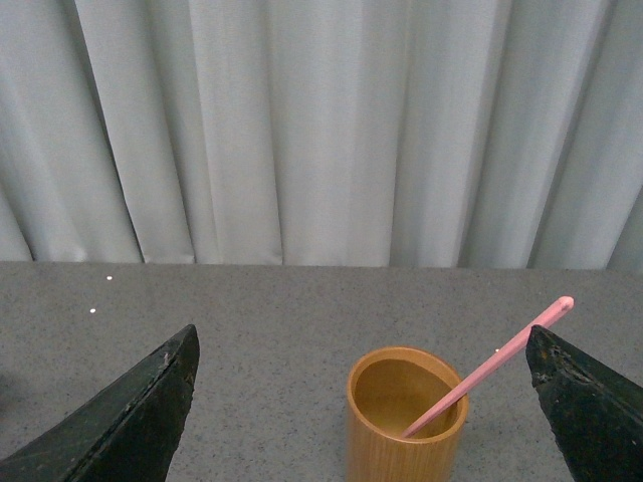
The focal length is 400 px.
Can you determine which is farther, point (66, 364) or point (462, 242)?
point (462, 242)

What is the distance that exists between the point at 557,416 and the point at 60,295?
0.638 metres

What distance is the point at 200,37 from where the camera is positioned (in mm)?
460

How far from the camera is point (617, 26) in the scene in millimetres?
493

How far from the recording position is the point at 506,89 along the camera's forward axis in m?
0.545

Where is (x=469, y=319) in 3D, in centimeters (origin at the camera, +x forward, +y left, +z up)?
(52.5, -19.5, -9.7)

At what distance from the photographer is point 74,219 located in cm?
60.0

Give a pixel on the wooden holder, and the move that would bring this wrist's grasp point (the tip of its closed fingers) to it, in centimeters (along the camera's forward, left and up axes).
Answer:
[401,443], offset (14.5, -4.1, -9.9)

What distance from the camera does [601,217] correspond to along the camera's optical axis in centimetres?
58.8

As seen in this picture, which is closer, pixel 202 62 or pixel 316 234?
pixel 202 62

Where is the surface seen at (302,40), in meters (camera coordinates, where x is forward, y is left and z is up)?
(0.492, 0.024, 0.254)

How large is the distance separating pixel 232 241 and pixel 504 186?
426mm

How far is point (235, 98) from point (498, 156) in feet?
1.268

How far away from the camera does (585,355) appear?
0.087 meters

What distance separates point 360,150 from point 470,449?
372 mm

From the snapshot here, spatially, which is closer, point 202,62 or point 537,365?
point 537,365

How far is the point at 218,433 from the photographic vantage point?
0.383 meters

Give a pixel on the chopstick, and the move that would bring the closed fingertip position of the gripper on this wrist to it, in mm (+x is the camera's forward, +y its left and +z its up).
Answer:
(491, 367), offset (149, -98, -53)

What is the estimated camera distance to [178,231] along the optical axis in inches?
23.87
